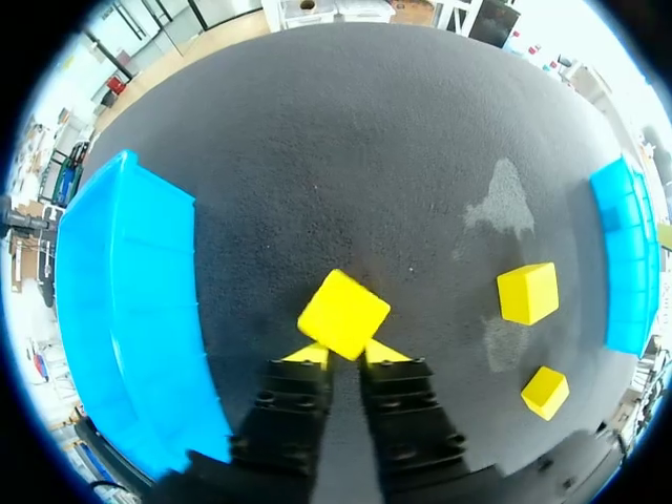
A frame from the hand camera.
the spot at (x=419, y=110) or the yellow cube at (x=344, y=312) nearer to camera
Use a full sentence.
Answer: Between the spot at (x=419, y=110) and the yellow cube at (x=344, y=312), the one that comes first in depth is the yellow cube at (x=344, y=312).
Estimate the camera's range to the spot at (x=347, y=140). Use a full sentence.
Answer: The distance between the lens and the spot at (x=347, y=140) is 13.0 cm.
Next, the distance between the spot at (x=393, y=111) and the yellow cube at (x=344, y=312). Use a full sentence.
Answer: The 3D distance between the spot at (x=393, y=111) and the yellow cube at (x=344, y=312) comes to 13.8 cm.
how far away is the spot at (x=393, y=111) from the camera in this shot
Use a full sentence.
Answer: The distance between the lens and the spot at (x=393, y=111) is 13.2 cm.
